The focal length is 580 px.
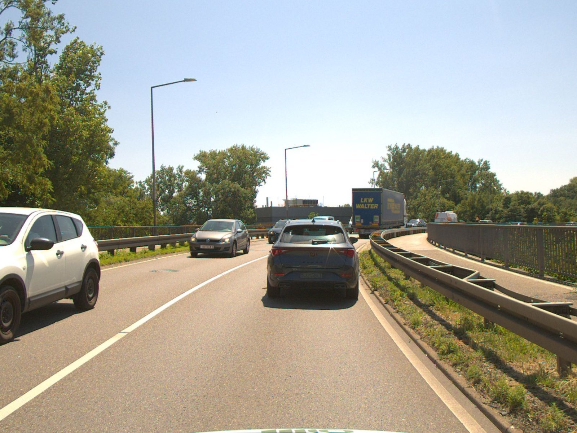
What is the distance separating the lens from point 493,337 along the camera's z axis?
20.4 feet

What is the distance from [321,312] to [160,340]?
3.09 meters

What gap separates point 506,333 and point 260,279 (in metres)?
8.56

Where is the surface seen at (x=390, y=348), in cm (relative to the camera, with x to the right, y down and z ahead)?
(117, 144, 673)

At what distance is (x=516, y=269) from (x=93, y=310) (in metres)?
9.54

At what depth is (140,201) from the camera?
3200 cm

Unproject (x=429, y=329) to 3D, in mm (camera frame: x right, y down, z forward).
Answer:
(1756, 1337, 7295)

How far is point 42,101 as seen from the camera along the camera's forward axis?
17.5m

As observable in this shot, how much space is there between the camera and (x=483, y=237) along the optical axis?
55.8 ft

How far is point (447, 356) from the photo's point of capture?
6.05 metres

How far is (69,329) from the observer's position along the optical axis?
25.7 ft

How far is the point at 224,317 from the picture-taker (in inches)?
343

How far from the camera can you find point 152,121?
32.3 m

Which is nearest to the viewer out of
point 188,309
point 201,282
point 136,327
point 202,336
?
point 202,336

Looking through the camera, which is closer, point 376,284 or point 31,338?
point 31,338

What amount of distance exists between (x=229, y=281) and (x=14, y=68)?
937 centimetres

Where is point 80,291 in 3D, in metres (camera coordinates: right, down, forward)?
(-3.23, 1.12, 9.01)

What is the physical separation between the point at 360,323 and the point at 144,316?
325 cm

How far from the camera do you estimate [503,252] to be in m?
15.1

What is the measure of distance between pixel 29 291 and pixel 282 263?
4128mm

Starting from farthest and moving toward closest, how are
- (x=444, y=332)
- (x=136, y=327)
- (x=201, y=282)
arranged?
(x=201, y=282), (x=136, y=327), (x=444, y=332)

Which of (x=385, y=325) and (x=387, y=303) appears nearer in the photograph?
(x=385, y=325)

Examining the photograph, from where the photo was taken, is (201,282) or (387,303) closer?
(387,303)
